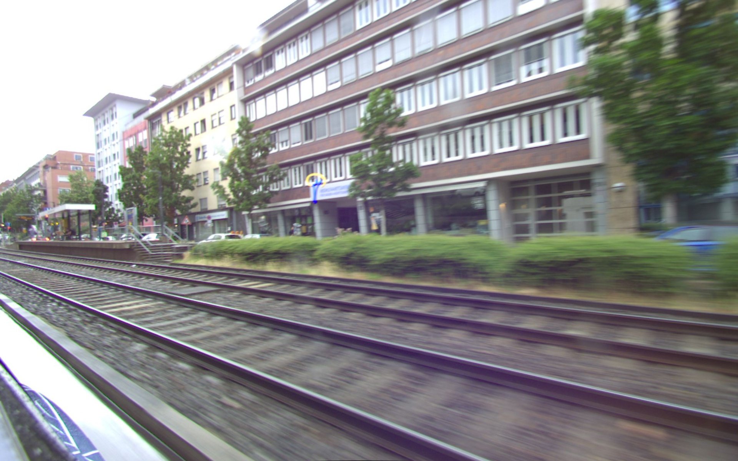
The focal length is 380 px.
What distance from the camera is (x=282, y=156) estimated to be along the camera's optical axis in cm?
3162

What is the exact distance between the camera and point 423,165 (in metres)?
22.8

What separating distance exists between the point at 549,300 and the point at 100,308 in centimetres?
896

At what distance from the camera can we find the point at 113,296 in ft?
32.8

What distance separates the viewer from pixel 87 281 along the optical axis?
41.4 feet

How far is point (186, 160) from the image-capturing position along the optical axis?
1521 inches

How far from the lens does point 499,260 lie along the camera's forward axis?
27.5 feet

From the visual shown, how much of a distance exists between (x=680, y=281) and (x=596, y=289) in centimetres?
125

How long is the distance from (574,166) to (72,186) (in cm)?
9317

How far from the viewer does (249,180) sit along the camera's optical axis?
29.2 metres

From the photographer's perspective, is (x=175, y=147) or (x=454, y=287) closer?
(x=454, y=287)

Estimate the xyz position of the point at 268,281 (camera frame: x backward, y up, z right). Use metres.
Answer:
(-11.19, -1.49, -2.76)

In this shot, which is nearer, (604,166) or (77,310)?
(77,310)

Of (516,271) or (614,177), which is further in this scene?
(614,177)

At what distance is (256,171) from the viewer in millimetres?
29267

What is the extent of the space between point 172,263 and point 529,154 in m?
17.5

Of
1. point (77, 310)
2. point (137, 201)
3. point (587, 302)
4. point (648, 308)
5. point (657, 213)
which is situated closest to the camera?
point (648, 308)

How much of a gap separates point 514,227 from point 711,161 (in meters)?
10.0

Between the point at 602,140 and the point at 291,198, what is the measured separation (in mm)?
21709

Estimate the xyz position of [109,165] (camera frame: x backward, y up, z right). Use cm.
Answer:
(-5939, 961, -3926)

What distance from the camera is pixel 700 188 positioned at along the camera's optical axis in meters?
12.4

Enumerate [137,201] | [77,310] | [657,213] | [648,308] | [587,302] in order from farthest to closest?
1. [137,201]
2. [657,213]
3. [77,310]
4. [587,302]
5. [648,308]

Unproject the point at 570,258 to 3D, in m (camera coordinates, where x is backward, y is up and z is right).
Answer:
(-7.23, -0.54, 3.91)
